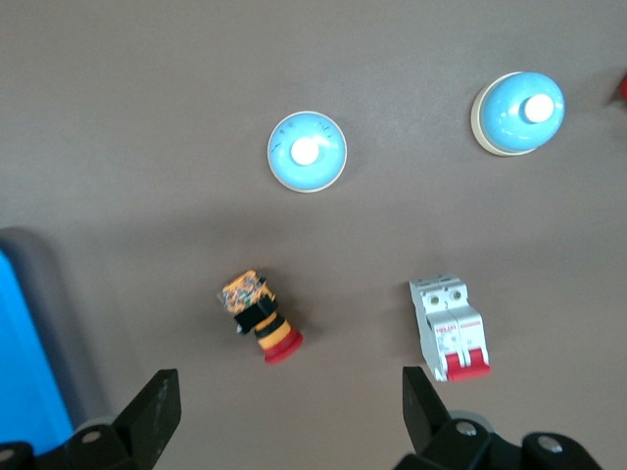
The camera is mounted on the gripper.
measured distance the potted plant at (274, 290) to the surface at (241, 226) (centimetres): no potted plant visible
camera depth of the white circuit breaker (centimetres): 27.7
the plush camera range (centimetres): not visible
